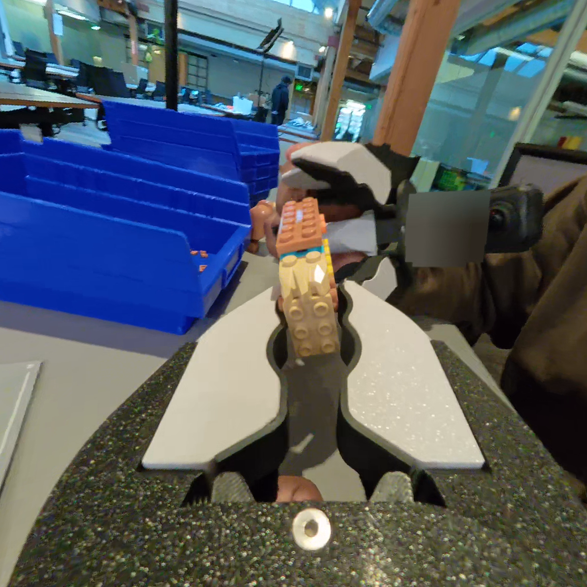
measured depth of the lego model near column 306, row 279: 4 inches
point column 553, row 65 vs point column 28, row 280 depth delta: 81 inches
which nearer point column 472, row 424 vs the grey tabletop near column 56, row 338: Point column 472, row 424
